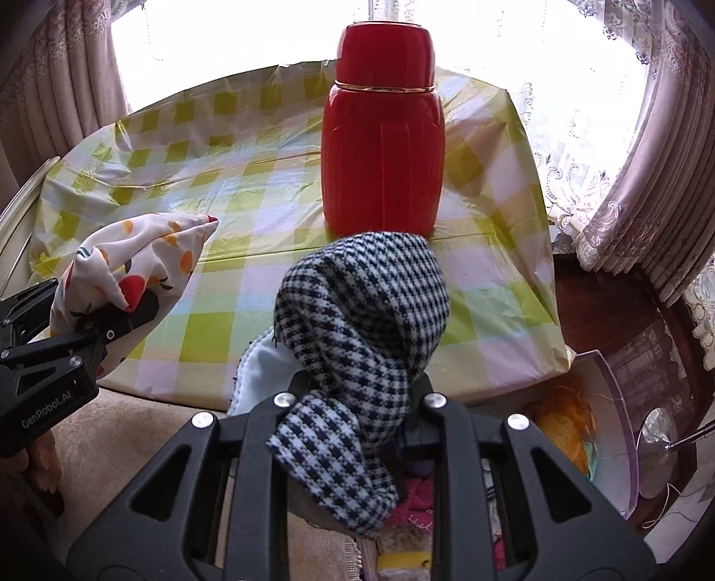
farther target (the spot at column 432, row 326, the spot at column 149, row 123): the spot at column 149, row 123
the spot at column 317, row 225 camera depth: 13.0 inches
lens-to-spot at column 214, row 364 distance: 8.5 inches
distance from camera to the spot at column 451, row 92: 14.5 inches
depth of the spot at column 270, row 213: 13.8 inches
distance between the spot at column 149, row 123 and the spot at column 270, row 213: 20.5 inches
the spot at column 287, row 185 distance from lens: 15.6 inches
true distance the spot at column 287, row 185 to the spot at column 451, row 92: 12.4 inches
